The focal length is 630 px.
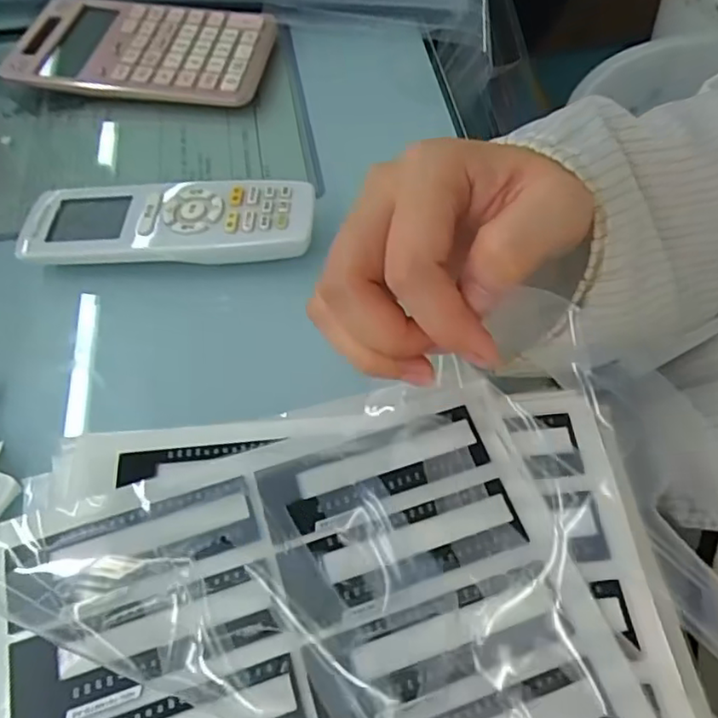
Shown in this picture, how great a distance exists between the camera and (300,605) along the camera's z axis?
8.45 inches

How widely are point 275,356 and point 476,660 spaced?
7.45 inches

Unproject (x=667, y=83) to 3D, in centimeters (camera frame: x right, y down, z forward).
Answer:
(43.1, -38.6, 87.2)

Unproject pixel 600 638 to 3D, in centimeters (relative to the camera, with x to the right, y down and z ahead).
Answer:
(8.0, 9.2, 20.8)

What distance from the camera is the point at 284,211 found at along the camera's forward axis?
334mm

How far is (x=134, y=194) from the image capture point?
0.357 meters

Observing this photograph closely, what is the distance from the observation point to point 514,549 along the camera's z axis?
0.223 meters

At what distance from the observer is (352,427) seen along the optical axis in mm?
250

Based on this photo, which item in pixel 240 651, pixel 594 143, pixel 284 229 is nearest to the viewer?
pixel 240 651

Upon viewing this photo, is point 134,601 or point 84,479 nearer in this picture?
point 134,601

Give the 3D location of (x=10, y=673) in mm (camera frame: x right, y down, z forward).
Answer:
(-113, 102, 206)

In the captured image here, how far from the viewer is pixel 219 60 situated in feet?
1.455

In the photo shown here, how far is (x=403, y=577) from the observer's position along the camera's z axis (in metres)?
0.219

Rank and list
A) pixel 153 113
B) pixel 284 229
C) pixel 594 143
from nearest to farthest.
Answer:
pixel 594 143, pixel 284 229, pixel 153 113

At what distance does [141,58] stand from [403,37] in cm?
19.2

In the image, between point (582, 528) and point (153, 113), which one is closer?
point (582, 528)

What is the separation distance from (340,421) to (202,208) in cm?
15.9

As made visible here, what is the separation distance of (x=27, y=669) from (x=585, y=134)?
27.1 centimetres

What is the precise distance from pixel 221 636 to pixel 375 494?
71 millimetres

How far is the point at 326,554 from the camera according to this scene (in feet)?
0.733

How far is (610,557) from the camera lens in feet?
0.728

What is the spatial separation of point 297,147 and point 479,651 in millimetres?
327

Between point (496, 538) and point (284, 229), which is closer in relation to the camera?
point (496, 538)
